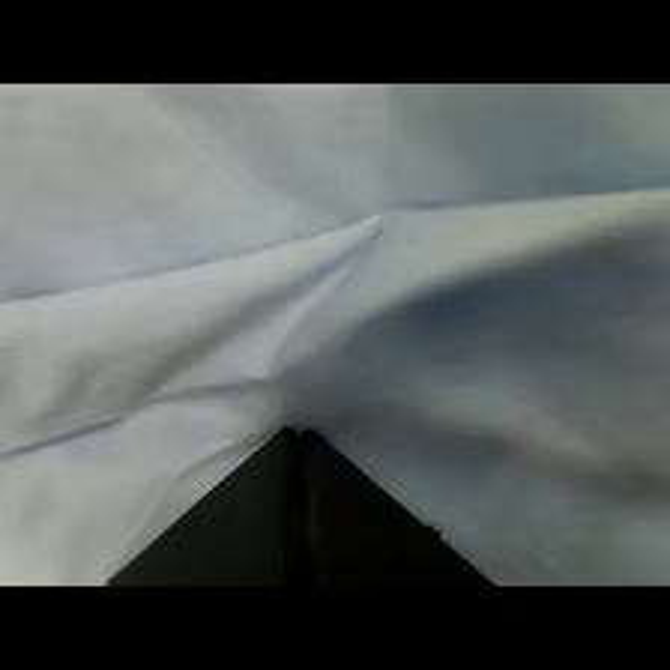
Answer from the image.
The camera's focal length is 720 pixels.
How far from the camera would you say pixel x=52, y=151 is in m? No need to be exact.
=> about 0.16 metres
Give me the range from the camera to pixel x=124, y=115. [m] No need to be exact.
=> about 0.17 metres
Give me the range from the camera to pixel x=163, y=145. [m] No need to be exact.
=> about 0.17 metres
